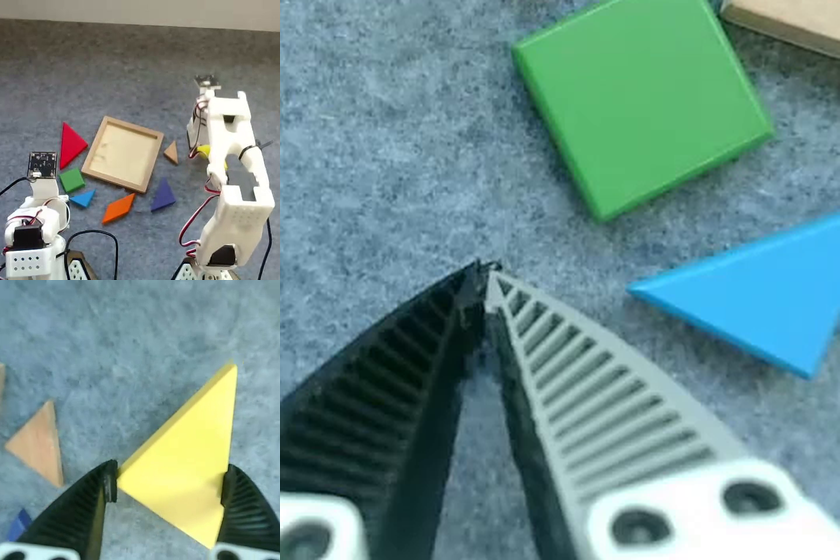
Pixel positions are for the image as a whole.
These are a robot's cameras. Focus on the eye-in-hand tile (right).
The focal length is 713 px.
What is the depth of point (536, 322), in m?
0.11
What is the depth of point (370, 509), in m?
0.08
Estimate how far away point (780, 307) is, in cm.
12.2
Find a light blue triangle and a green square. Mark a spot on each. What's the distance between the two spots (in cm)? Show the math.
Light blue triangle: at (777, 283), depth ≈ 12.3 cm
Green square: at (642, 92), depth ≈ 12.5 cm
Difference in the image plane ≈ 4.0 cm
Depth difference = 12.5 − 12.3 = 0.2 cm
Total distance = √(difference in the image plane² + depth difference²) = √(4.0² + 0.2²) = 4.0 cm
